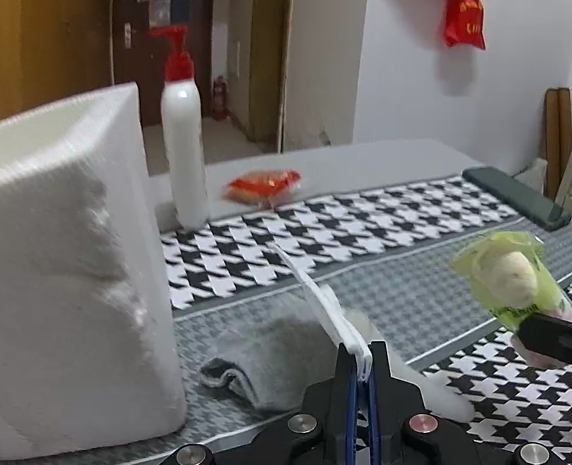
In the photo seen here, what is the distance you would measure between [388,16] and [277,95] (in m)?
1.627

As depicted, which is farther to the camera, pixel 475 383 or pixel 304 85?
pixel 304 85

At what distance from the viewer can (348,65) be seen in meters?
1.337

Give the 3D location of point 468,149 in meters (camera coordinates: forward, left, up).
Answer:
(1.658, -0.926, 0.449)

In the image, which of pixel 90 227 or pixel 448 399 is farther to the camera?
pixel 448 399

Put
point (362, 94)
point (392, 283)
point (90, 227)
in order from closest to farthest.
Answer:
point (90, 227), point (392, 283), point (362, 94)

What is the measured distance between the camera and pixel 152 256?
0.216 meters

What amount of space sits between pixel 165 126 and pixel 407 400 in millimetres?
302

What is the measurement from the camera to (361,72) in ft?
4.169

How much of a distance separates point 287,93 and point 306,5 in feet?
1.853

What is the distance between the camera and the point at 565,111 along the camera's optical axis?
65.22 inches

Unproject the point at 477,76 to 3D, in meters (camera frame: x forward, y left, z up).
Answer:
(1.434, -0.878, 0.778)

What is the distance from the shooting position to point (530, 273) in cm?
13.2

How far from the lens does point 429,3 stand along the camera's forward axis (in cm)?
117.1

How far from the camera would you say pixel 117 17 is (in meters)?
2.787

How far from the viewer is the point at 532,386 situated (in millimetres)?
184

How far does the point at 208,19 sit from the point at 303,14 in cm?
203.9

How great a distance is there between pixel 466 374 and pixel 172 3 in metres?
3.830

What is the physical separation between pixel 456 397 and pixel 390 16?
1389 mm

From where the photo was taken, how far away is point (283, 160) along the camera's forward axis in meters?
0.510

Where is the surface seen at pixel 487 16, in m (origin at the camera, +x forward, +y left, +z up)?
(1.263, -0.870, 1.050)

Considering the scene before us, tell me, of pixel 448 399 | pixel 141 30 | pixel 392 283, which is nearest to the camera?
pixel 448 399

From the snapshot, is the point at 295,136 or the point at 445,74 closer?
the point at 445,74
